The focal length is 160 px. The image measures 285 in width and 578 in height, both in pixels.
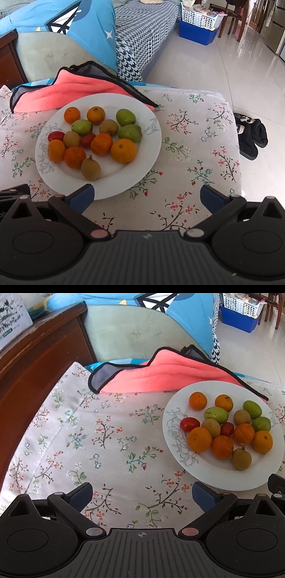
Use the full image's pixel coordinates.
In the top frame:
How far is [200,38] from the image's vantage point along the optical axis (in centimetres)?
131.9

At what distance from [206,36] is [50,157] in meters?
1.673

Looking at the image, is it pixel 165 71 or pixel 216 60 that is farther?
pixel 216 60

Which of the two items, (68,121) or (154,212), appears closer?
(154,212)

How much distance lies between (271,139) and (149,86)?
769mm

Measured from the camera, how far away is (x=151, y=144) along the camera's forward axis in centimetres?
23.6

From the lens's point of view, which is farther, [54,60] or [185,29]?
[185,29]

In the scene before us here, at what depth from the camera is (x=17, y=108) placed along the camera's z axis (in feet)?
0.944

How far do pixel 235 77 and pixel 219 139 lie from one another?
3.448 ft

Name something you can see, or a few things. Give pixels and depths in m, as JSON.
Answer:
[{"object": "white plate", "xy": [149, 149], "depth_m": 0.230}, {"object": "pink cloth", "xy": [72, 88], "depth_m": 0.300}]

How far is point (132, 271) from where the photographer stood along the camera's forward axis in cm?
3.7

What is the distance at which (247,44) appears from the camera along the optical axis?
169.6cm

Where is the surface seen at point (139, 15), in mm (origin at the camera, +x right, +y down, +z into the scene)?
(-22, -680, 681)

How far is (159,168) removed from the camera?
9.00 inches

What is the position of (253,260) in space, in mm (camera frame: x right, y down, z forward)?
(36, 38, 33)

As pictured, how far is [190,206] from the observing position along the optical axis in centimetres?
19.8

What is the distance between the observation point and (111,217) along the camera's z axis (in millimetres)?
186

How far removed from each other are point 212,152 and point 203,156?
1.7cm
